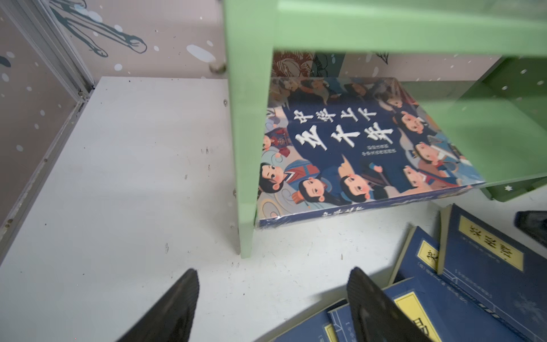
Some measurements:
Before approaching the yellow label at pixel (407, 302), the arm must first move 7 inches to the right and 6 inches down.
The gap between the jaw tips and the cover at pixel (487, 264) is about 15 inches.
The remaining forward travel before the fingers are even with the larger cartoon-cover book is 5 inches.
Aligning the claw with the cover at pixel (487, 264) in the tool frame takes 13 inches to the right and 6 inches down.
